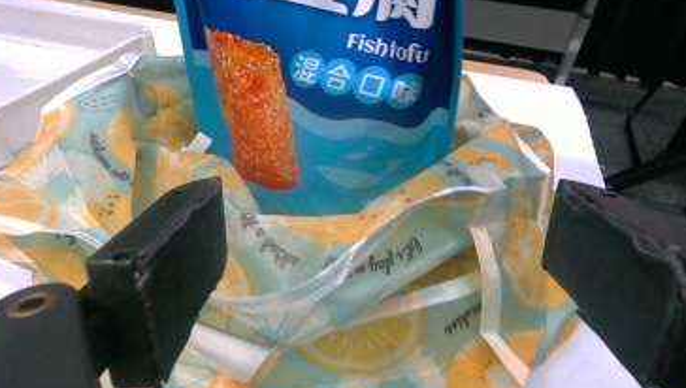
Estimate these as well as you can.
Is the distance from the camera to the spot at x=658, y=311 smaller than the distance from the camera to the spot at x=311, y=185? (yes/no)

Yes

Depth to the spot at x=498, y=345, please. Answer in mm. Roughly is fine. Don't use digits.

One hundred fifty-three millimetres

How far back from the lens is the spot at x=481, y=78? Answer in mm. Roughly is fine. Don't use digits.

Four hundred twenty-three millimetres

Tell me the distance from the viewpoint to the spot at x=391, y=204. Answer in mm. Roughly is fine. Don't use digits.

One hundred forty-five millimetres

